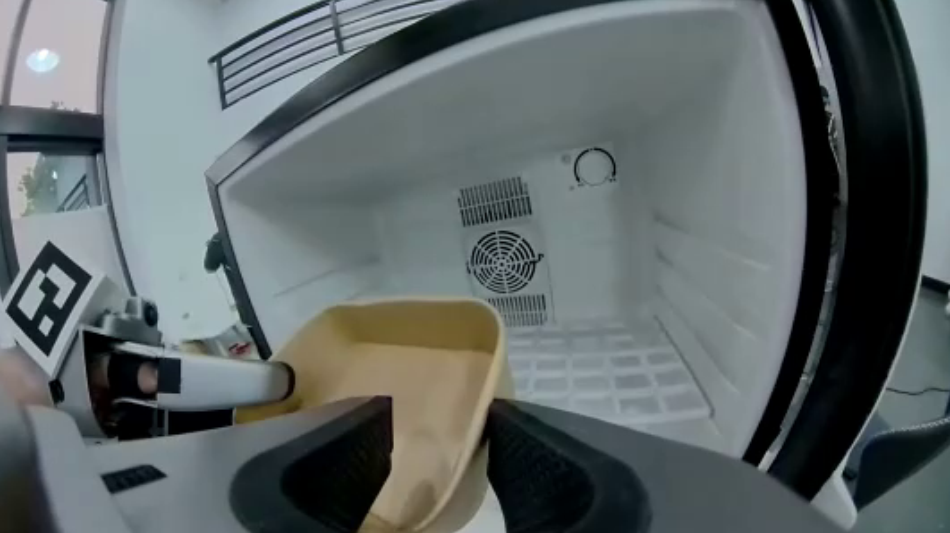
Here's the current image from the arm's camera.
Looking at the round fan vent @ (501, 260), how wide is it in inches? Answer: I'd say 3.2 inches.
